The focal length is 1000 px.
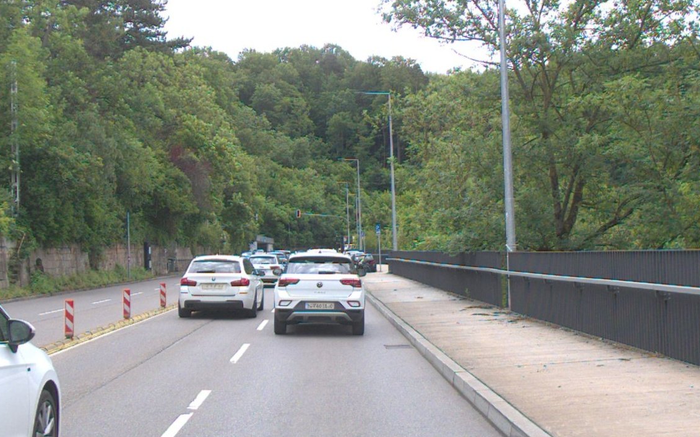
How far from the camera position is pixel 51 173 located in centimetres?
4032

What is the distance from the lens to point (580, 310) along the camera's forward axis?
1687cm

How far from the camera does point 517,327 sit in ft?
59.6

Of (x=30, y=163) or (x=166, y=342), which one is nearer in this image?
(x=166, y=342)

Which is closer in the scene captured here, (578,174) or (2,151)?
(578,174)

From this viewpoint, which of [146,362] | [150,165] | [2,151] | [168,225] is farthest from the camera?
[168,225]

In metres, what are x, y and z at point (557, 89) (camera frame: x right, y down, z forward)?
(5.65, -3.36, 27.60)

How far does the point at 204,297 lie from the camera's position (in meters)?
22.6

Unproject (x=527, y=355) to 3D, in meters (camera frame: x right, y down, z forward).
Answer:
(2.43, 1.80, 13.77)

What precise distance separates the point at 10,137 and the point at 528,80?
20.5m

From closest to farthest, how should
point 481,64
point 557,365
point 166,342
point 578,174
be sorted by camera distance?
point 557,365 < point 166,342 < point 578,174 < point 481,64

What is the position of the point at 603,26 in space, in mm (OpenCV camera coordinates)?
(6013, -4347, 24063)

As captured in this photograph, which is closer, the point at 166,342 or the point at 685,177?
the point at 166,342

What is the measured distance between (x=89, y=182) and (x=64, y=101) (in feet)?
18.3

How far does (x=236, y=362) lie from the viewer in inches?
568

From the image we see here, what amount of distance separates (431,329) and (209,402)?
8.65 metres

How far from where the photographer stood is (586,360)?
12698mm

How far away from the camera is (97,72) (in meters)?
54.5

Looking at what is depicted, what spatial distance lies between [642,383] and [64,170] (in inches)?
1315

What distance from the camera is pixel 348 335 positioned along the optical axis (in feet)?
63.3

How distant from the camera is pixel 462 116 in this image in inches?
1247

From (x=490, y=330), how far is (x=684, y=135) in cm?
760

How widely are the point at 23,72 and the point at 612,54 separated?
23.8 metres
